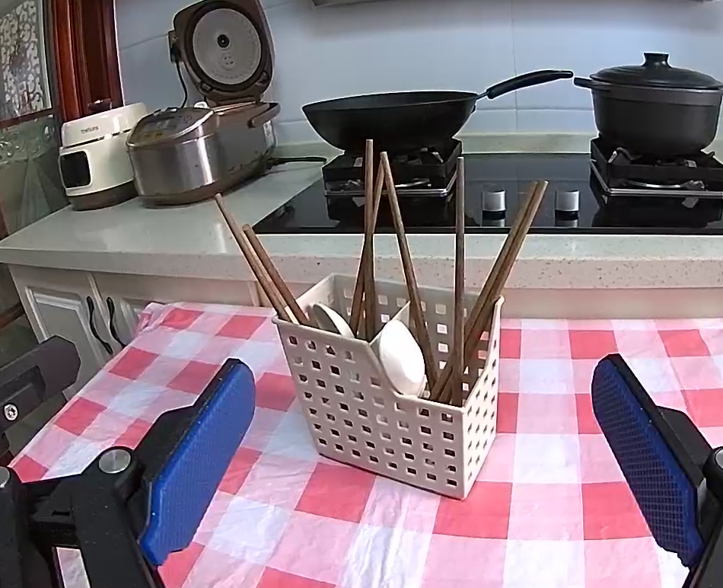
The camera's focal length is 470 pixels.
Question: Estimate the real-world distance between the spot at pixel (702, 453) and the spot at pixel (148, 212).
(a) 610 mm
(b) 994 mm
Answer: (b) 994 mm

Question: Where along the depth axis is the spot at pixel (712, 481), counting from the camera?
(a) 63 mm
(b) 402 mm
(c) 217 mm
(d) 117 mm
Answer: (a) 63 mm

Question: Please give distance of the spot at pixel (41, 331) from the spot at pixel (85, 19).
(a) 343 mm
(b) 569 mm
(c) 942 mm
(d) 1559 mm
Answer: (c) 942 mm

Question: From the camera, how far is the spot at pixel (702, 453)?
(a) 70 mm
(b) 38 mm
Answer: (a) 70 mm

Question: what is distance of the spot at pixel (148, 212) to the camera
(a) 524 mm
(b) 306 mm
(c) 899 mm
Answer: (c) 899 mm

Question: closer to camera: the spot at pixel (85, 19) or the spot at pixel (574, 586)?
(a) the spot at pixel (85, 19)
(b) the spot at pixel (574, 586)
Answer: (b) the spot at pixel (574, 586)

